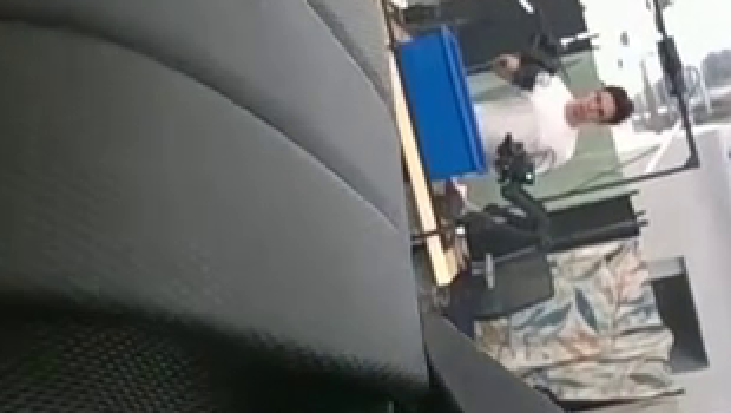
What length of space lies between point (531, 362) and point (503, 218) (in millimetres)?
1246

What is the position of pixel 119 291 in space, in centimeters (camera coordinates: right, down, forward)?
(-2.2, 0.8, 6.7)

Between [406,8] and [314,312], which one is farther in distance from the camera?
[406,8]

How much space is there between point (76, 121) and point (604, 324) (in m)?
4.56

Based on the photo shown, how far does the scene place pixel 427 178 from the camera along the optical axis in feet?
9.60

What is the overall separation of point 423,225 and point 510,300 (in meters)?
1.88

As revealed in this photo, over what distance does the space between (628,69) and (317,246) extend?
4.17 metres

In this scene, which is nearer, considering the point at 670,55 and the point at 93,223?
the point at 93,223

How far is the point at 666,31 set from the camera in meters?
3.90

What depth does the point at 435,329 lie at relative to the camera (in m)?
0.10

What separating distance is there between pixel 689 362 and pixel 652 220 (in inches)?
30.93

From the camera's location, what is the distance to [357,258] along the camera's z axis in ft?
0.29

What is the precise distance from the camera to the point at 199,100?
0.08 m

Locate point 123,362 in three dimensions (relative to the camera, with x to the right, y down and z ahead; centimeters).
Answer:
(-2.2, 1.4, 6.9)

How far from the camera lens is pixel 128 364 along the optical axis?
0.229 feet

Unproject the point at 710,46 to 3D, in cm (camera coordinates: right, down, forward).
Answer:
(174.8, -81.4, 396.4)

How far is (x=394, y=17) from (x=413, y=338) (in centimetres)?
333.5

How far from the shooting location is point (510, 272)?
14.959ft

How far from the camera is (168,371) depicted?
0.235 ft

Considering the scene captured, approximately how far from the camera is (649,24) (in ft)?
12.85

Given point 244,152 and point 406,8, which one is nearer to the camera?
point 244,152
